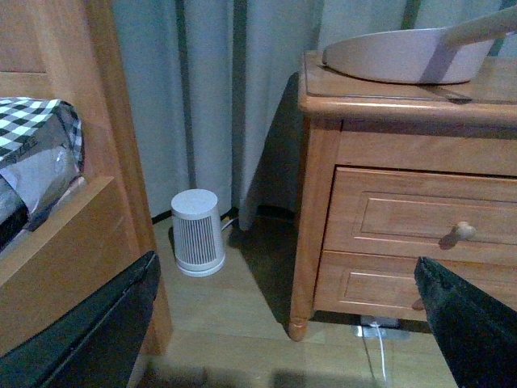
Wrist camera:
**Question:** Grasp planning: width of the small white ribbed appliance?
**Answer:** 0.116 m

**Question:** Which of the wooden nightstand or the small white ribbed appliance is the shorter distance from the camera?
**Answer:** the wooden nightstand

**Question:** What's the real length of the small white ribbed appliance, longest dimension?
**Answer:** 0.219 m

